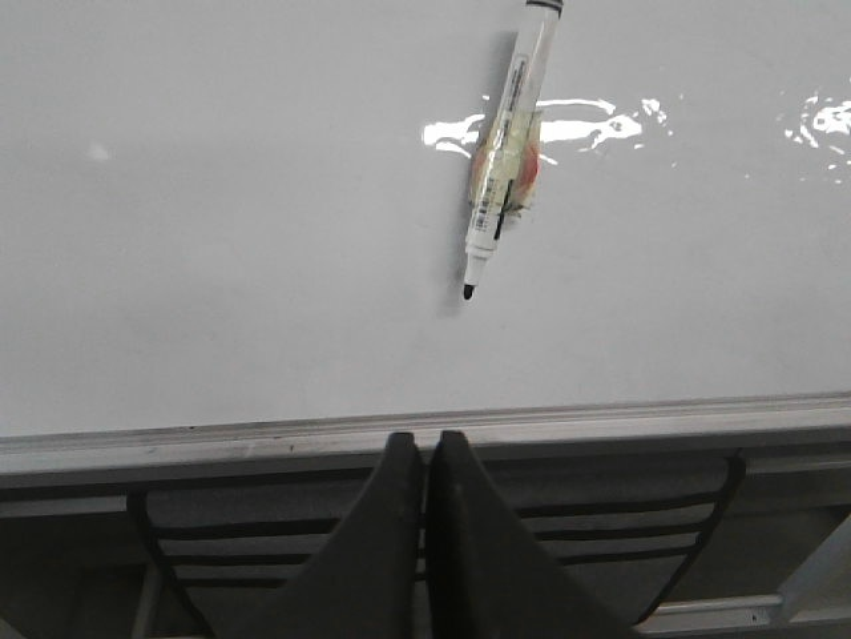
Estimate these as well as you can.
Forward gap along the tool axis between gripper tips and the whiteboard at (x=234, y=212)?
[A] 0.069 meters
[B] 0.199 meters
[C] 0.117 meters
[B] 0.199 meters

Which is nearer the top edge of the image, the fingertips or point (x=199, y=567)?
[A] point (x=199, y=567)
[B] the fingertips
[B] the fingertips

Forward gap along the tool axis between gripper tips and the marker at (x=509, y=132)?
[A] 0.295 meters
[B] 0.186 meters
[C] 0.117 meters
[B] 0.186 meters

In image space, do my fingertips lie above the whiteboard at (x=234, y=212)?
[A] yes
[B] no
[B] no

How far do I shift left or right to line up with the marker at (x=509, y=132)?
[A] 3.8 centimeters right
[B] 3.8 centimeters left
[A] 3.8 centimeters right

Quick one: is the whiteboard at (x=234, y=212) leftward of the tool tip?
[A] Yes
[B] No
[A] Yes

